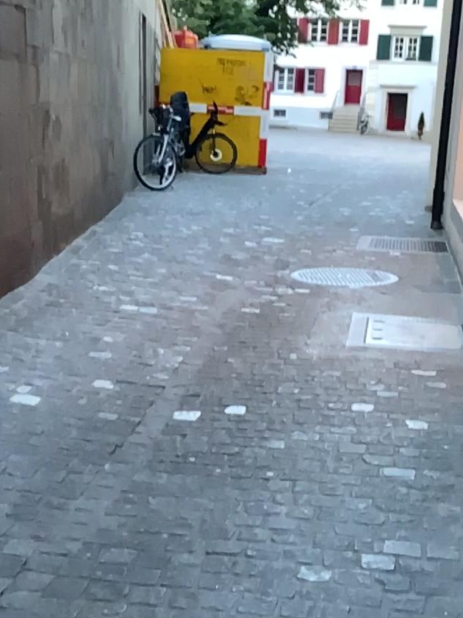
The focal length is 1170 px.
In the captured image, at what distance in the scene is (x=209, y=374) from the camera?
4.94m

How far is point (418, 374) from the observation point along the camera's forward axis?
16.4 feet

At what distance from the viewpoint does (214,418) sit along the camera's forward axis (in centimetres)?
435

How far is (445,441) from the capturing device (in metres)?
4.14

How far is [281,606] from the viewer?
9.41 ft

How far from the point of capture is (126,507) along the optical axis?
3473 mm

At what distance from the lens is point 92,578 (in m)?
3.00
